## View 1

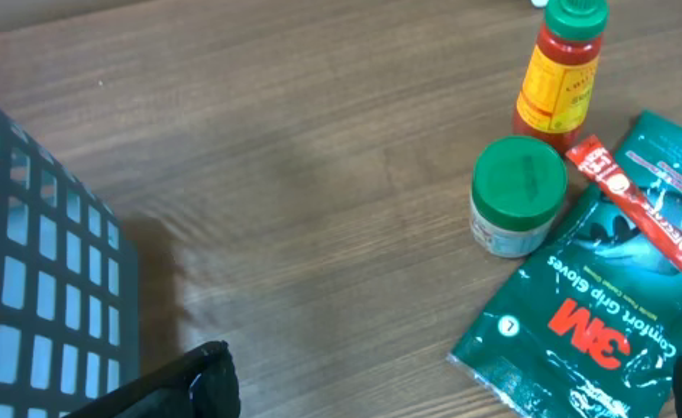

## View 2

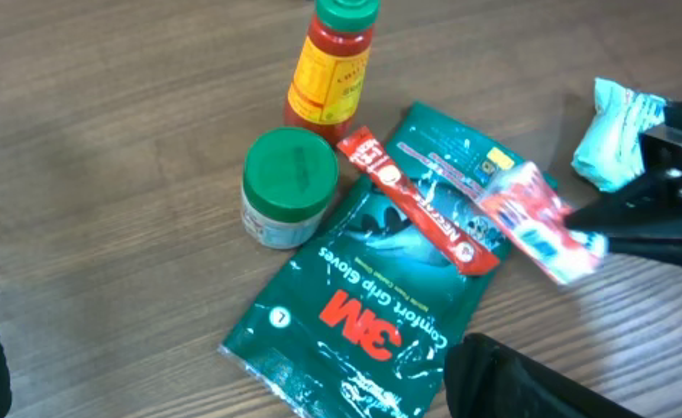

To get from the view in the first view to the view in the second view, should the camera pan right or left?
right
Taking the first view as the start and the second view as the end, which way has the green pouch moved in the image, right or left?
left
